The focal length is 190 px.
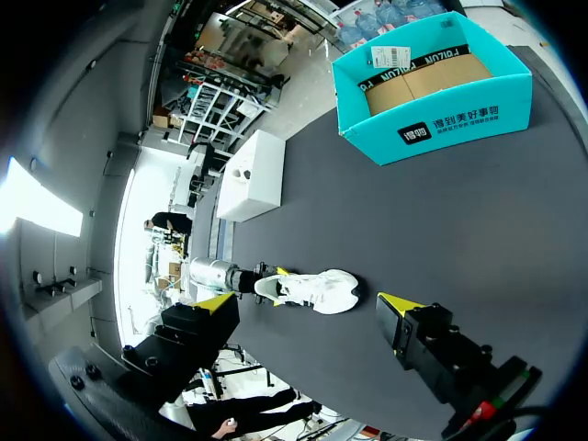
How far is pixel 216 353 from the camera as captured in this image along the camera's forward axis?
2.99 inches

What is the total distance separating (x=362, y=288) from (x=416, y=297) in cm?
13.2

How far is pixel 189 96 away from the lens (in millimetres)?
2399

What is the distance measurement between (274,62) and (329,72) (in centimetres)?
260.2

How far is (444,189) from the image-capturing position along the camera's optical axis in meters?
0.306

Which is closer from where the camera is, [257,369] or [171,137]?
[257,369]

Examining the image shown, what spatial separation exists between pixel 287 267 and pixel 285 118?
2.638 meters

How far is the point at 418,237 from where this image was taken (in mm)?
339

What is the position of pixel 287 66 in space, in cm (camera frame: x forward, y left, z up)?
(311.0, 44.8, 346.4)

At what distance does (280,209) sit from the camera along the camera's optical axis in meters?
0.719

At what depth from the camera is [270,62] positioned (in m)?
3.378

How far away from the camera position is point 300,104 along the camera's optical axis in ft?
7.649

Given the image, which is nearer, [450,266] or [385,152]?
[450,266]

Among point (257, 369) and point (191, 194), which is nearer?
point (257, 369)

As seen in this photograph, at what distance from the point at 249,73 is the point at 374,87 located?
143.53 inches

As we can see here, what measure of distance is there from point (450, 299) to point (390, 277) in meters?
0.142

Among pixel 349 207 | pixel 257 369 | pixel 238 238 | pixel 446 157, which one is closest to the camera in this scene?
pixel 446 157

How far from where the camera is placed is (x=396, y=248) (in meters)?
0.371

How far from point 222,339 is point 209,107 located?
3.997 meters

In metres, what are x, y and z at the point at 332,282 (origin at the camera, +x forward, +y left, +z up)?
(0.418, -0.055, -0.126)

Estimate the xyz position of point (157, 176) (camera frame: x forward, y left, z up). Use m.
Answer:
(3.558, 3.677, 1.210)

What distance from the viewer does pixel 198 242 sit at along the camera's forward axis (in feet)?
6.234

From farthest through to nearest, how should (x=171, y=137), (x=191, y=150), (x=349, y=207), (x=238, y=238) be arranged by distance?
(x=171, y=137)
(x=191, y=150)
(x=238, y=238)
(x=349, y=207)
